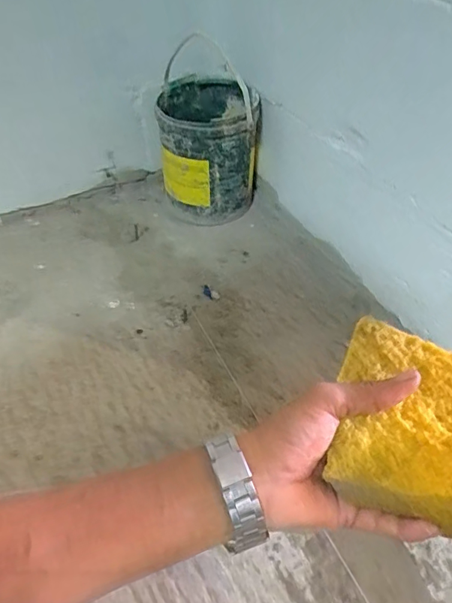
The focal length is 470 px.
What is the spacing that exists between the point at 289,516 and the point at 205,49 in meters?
0.74

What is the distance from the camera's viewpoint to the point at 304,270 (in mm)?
762

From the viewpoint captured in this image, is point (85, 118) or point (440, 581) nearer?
point (440, 581)

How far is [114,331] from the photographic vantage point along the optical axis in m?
0.68

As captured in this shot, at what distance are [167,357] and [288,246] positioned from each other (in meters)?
0.29

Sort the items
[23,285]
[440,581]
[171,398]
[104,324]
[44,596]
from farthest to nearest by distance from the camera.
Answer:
1. [23,285]
2. [104,324]
3. [171,398]
4. [440,581]
5. [44,596]

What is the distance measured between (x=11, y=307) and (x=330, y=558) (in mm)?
563

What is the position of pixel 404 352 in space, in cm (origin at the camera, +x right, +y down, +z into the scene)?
(11.9, 3.4, 31.5)

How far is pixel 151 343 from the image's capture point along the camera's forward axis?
2.202ft

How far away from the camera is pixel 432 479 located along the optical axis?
25.7 centimetres

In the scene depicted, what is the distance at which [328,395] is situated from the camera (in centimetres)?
28.2

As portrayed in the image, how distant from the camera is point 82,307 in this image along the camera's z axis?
0.72 meters

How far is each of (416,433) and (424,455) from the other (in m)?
0.01

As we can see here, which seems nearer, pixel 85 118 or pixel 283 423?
pixel 283 423

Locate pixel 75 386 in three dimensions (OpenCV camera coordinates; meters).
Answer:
(-0.197, 0.112, 0.620)

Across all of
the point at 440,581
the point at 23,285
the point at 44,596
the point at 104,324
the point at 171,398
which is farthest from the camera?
the point at 23,285

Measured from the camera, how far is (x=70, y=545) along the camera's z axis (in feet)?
0.84

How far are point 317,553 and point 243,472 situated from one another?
0.27 metres

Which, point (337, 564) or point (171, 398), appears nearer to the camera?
point (337, 564)

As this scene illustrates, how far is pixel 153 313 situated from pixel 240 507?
1.520ft

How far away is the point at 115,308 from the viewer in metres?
0.71

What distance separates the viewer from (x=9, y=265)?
31.10 inches

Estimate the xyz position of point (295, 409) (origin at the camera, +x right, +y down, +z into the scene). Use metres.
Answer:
(0.041, 0.065, 0.283)
